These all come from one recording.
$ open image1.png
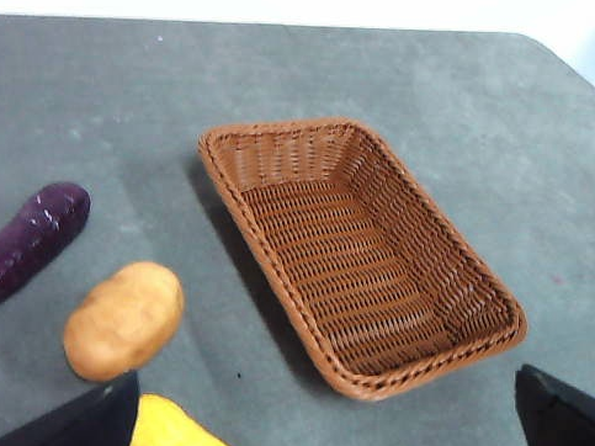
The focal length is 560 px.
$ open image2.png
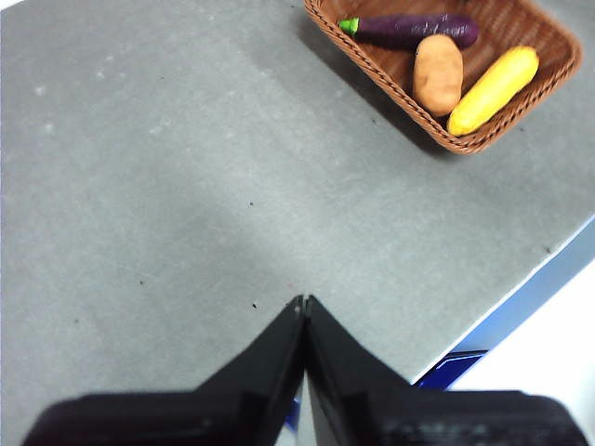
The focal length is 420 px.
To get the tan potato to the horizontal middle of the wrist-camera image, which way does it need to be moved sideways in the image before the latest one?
right
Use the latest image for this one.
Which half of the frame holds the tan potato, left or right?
right
